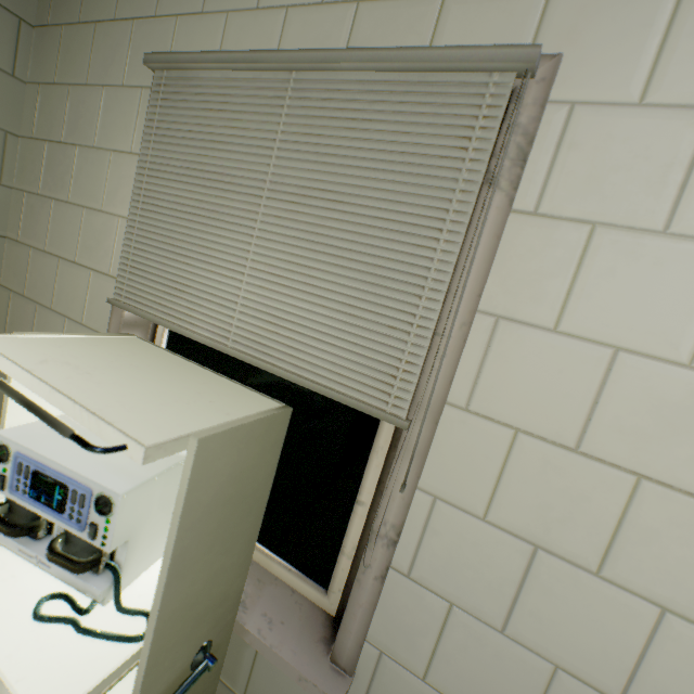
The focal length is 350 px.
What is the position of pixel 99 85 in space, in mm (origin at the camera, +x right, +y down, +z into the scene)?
(-1045, -1104, 1463)

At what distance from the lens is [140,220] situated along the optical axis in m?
1.32

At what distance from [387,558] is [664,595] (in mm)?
607

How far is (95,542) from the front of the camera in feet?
2.13

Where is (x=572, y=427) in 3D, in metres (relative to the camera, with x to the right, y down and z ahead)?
(0.52, 0.19, 0.80)

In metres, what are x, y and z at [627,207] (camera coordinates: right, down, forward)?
(0.60, -0.30, 0.75)

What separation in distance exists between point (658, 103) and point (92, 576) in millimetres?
1494

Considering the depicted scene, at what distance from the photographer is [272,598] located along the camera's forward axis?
1195mm

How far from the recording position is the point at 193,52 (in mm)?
1146

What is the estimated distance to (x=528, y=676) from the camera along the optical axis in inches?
33.3

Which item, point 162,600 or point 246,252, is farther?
point 246,252

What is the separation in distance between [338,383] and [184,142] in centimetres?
101

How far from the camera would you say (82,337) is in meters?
0.89

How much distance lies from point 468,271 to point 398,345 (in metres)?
0.25

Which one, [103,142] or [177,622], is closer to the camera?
[177,622]

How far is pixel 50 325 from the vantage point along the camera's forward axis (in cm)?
165

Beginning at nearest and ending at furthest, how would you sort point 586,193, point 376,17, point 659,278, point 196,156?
point 659,278, point 586,193, point 376,17, point 196,156

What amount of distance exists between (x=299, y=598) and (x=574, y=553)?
908 millimetres

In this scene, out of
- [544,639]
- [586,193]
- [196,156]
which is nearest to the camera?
[586,193]

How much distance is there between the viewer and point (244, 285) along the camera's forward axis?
3.68 ft

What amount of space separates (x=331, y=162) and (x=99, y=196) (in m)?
1.13

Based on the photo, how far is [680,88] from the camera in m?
0.71

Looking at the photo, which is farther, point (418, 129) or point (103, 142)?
point (103, 142)
